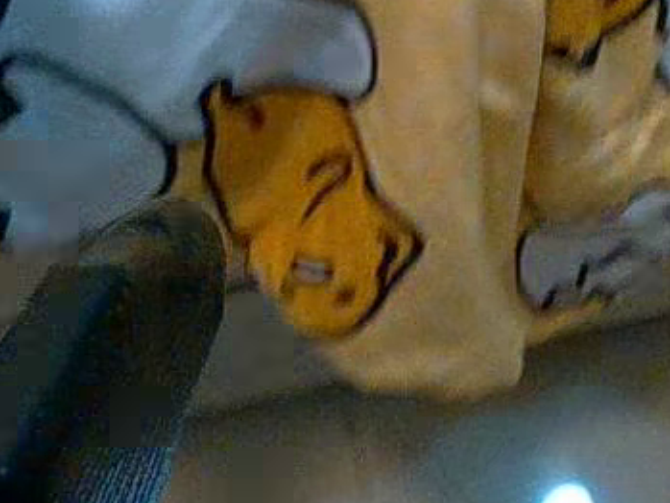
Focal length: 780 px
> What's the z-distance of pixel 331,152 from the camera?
389 millimetres
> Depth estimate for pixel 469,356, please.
432 millimetres
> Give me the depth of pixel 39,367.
67 millimetres
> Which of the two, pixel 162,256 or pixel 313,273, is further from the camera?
Pixel 313,273
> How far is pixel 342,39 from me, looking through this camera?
354 millimetres
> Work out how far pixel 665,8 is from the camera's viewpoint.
373 millimetres
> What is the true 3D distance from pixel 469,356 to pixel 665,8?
211 millimetres
